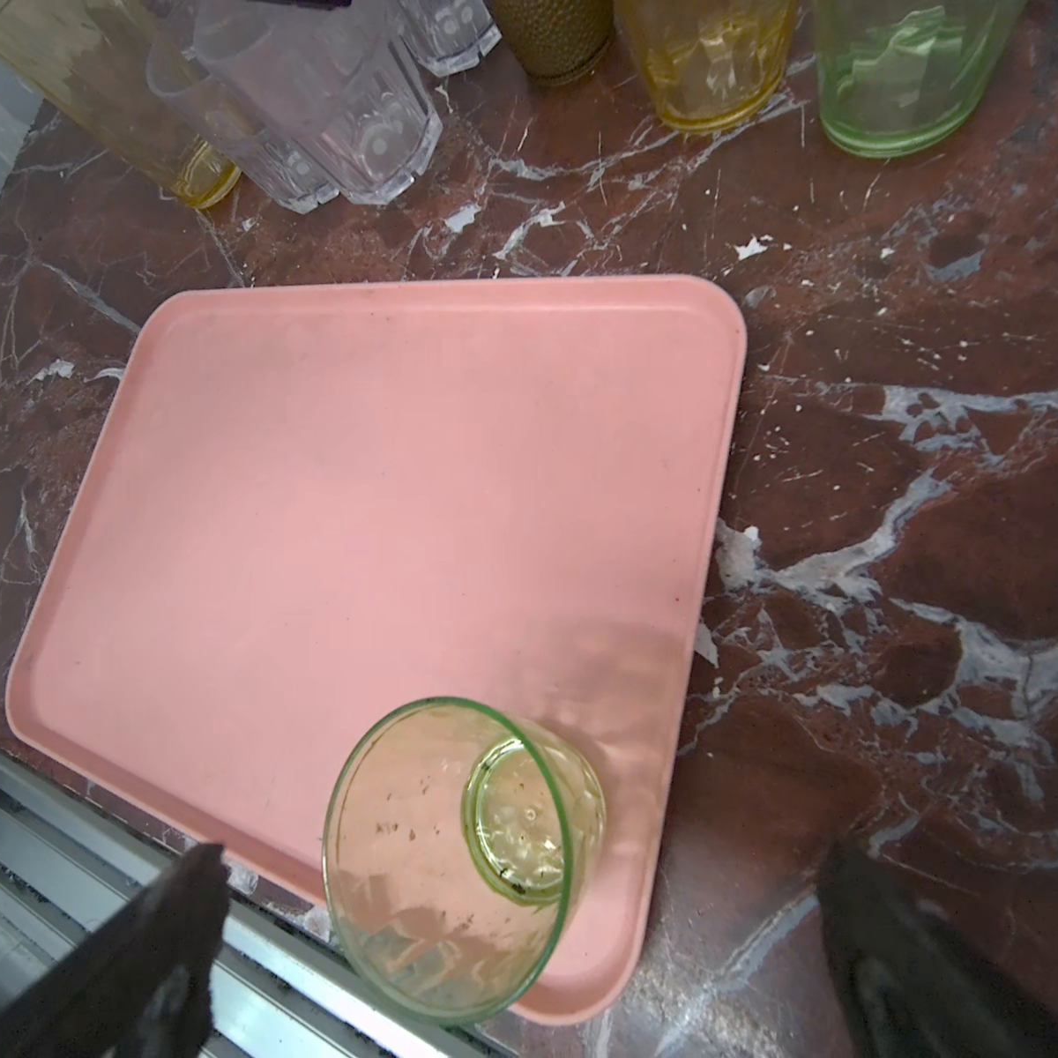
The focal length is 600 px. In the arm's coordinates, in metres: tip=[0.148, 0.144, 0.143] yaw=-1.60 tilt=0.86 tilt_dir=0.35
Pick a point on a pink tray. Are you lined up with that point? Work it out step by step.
Pink tray: pixel (399, 494)
Where the gripper would land if lowered straight down: (657, 801)
Offset right in the picture ≈ -0.116 m
Offset up in the picture ≈ 0.128 m
Picture right, in the arm's axes = (cos(yaw), sin(yaw)) = (cos(-1.60), sin(-1.60)) = (-0.029, -1.000)
Picture up, in the arm's axes = (-sin(yaw), cos(yaw)) = (1.000, -0.029)
Move = offset right × picture right + offset up × picture up = -0.116 × (-0.029, -1.000) + 0.128 × (1.000, -0.029) = (0.131, 0.112) m
Target = tip + move = (0.148, 0.144) + (0.131, 0.112) = (0.279, 0.256) m
Distance to move = √(0.131² + 0.112²) = 0.172 m
Lined up (within 0.02 m)? 0.172 ≥ 0.02, so no
